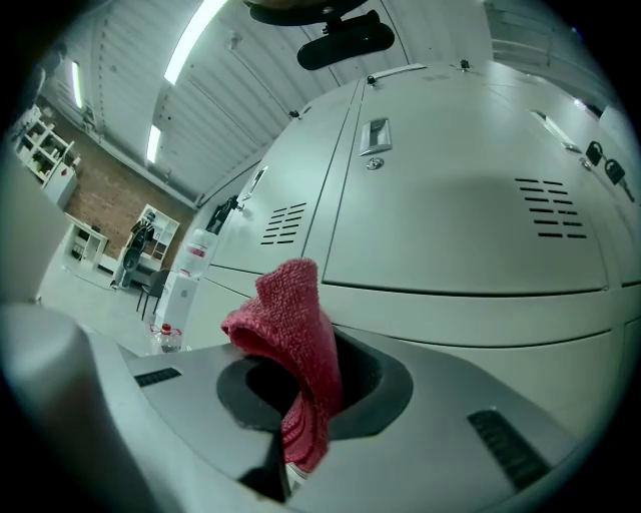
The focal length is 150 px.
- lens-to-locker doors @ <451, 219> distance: 94mm
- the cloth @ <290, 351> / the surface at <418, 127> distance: 273mm
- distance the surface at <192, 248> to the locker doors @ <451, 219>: 1503mm
